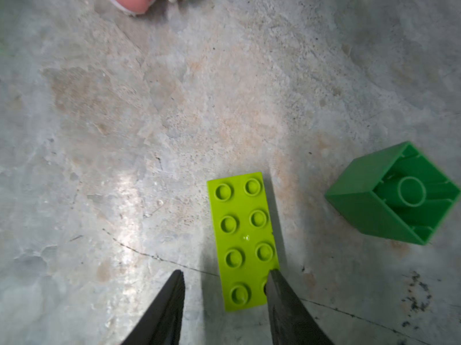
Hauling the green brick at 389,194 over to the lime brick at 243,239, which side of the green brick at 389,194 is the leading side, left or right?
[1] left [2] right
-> 1
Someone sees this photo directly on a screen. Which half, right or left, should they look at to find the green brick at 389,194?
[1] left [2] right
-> 2
